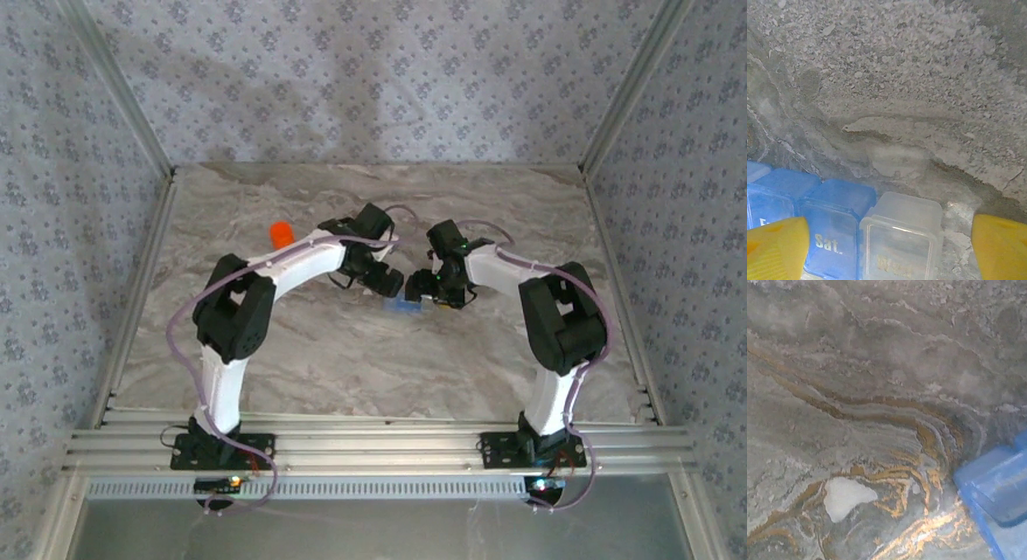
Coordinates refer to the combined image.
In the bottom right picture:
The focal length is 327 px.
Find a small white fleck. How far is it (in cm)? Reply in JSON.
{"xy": [846, 497], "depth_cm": 13.4}
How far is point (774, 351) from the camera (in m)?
0.125
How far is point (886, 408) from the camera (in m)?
0.132
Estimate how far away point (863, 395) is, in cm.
13.0
